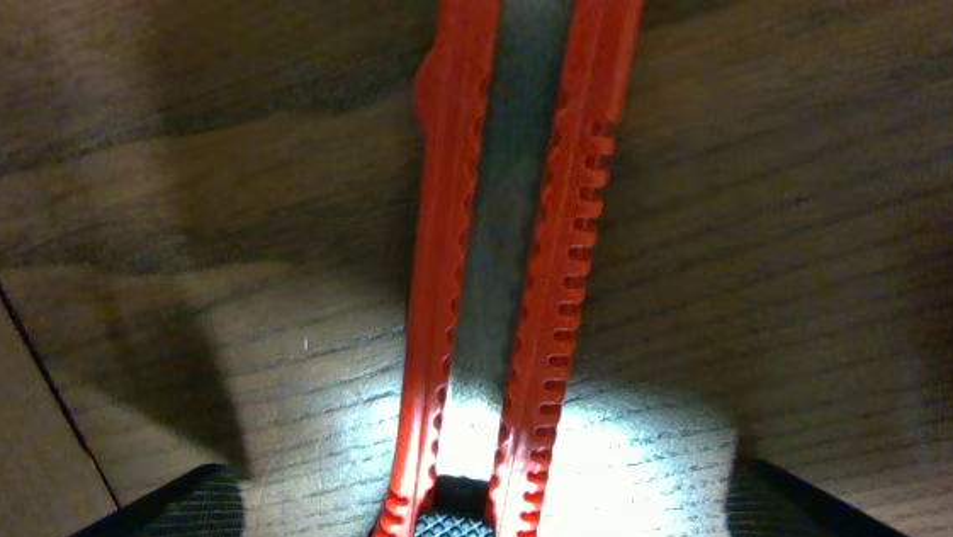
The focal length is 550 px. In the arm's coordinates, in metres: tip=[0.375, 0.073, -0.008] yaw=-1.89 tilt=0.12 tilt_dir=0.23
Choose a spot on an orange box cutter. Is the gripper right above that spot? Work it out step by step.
Orange box cutter: at (457, 67)
Going straight down, the gripper lands at: (479, 506)
Error right in the picture ≈ -0.003 m
Error up in the picture ≈ 0.070 m
Picture right, in the arm's axes = (cos(yaw), sin(yaw)) = (cos(-1.89), sin(-1.89)) = (-0.314, -0.949)
Picture up, in the arm's axes = (-sin(yaw), cos(yaw)) = (0.949, -0.314)
Move = error right × picture right + error up × picture up = -0.003 × (-0.314, -0.949) + 0.070 × (0.949, -0.314) = (0.067, -0.019) m
Goal = tip + move = (0.375, 0.073) + (0.067, -0.019) = (0.442, 0.054) m
Distance to move = √(0.067² + (-0.019)²) = 0.070 m
Lined up (within 0.02 m)? 0.070 ≥ 0.02, so no
